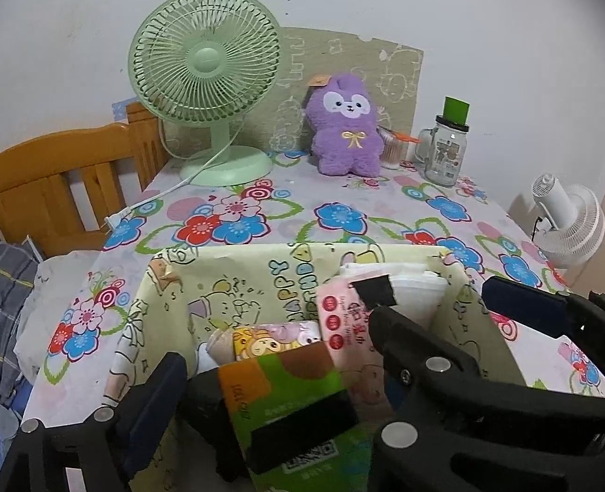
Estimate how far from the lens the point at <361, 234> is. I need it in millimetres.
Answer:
368 mm
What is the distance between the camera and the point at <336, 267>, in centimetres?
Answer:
17.7 cm
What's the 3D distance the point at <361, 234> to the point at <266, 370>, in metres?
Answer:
0.280 m
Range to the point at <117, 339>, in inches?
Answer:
8.3 in
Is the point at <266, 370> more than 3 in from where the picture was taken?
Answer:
yes
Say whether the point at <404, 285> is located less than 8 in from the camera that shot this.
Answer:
yes
